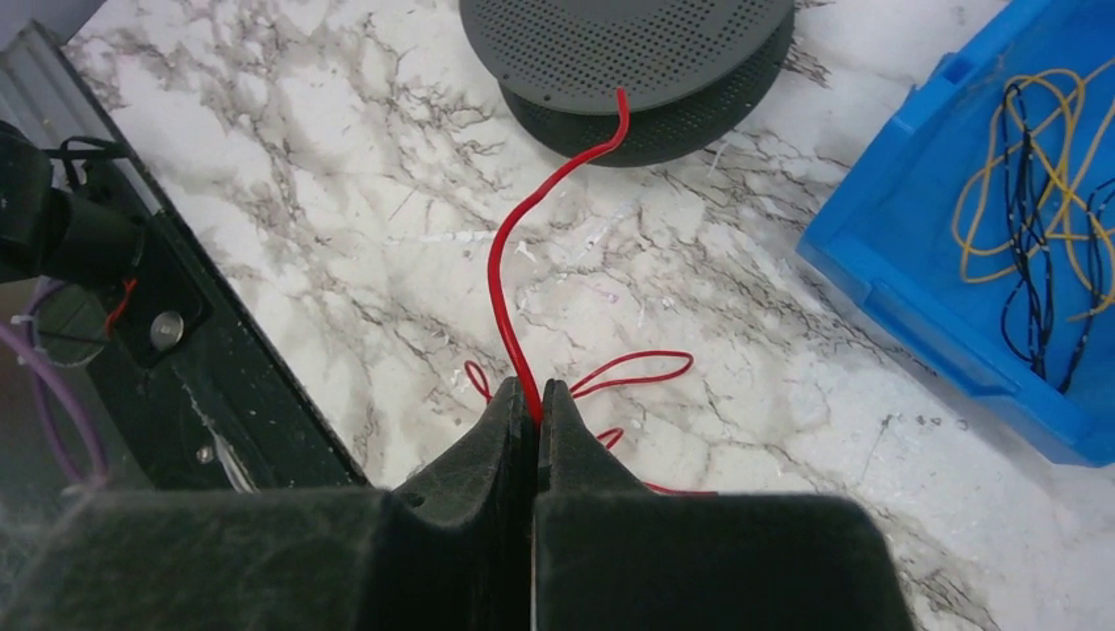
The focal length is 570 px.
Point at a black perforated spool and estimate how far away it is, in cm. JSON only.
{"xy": [631, 54], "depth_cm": 30.4}
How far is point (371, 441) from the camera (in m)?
0.371
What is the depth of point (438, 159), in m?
0.400
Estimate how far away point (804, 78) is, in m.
0.347
